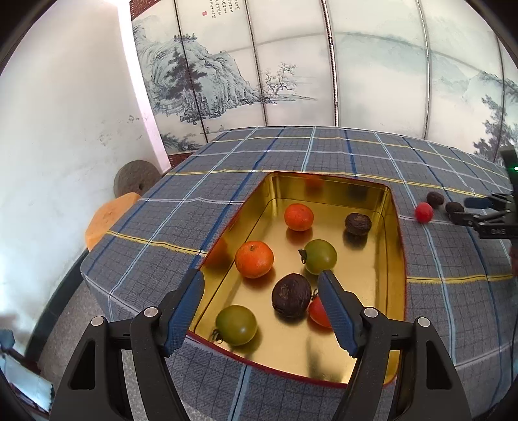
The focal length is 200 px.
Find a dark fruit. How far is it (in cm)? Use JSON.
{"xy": [292, 296], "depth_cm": 16.0}
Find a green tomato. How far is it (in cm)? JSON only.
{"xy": [236, 324], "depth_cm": 14.3}
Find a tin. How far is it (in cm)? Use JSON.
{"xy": [397, 246], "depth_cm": 16.4}
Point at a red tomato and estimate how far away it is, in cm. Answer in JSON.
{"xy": [319, 312], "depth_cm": 14.7}
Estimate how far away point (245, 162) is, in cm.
44.0
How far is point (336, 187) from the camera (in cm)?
25.9
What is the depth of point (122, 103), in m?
1.13
